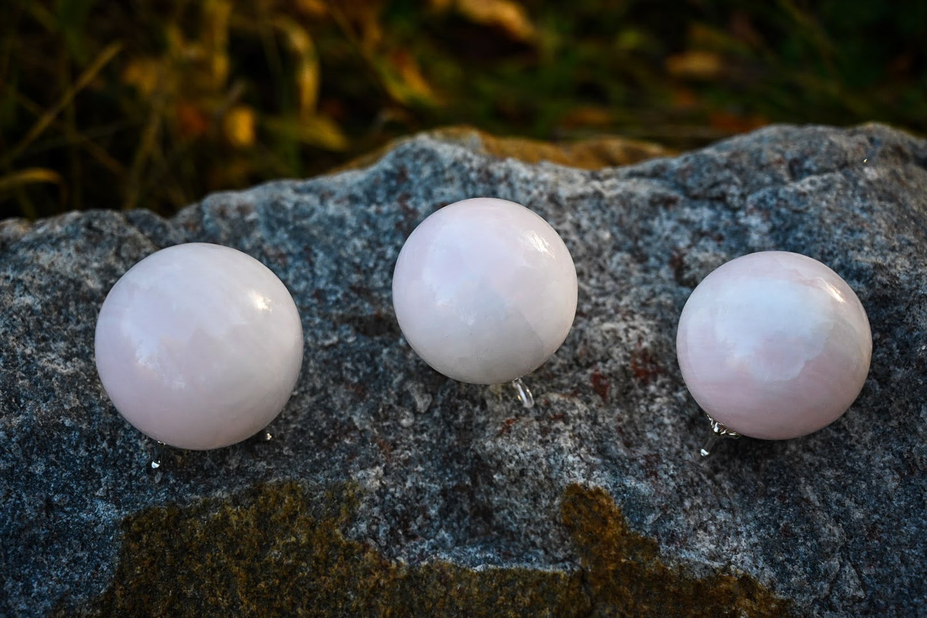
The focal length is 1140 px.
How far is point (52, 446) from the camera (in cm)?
35.1
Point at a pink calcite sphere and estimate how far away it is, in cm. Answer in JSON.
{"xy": [198, 345], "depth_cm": 32.8}
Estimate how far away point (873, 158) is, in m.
0.39
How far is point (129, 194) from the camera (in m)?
0.48
